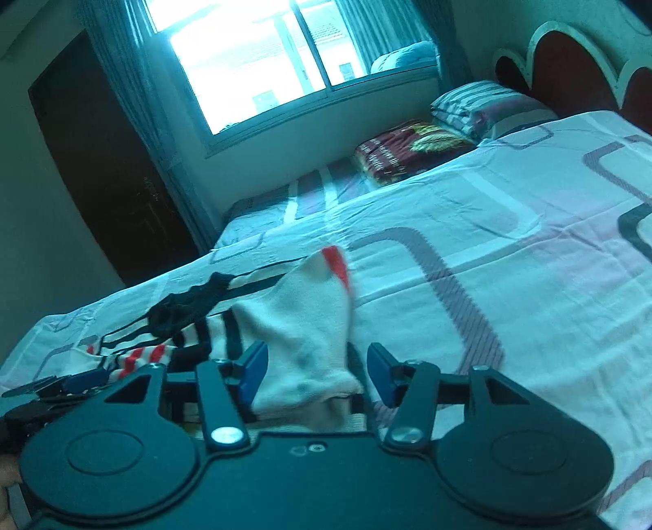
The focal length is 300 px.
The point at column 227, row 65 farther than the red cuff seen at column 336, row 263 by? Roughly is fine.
approximately 123 cm

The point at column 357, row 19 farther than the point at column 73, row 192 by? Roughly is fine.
approximately 45 cm

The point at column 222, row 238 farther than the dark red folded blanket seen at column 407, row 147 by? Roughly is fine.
approximately 23 cm

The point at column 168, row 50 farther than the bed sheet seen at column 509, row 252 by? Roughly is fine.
approximately 110 cm

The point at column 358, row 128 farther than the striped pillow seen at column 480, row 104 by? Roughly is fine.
approximately 63 cm

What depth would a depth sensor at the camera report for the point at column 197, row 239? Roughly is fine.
approximately 190 cm

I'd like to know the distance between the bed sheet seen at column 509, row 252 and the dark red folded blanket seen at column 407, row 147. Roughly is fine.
approximately 112 cm

